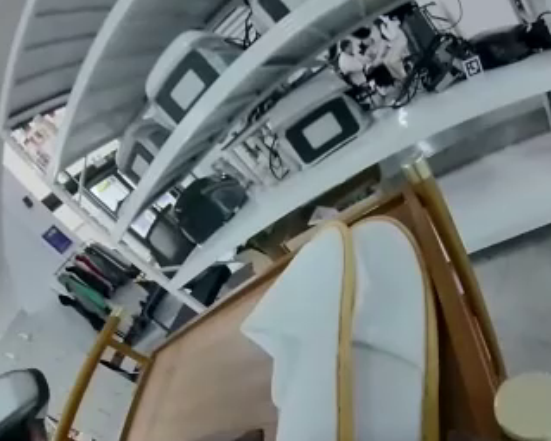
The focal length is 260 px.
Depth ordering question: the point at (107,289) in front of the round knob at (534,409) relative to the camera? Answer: No.
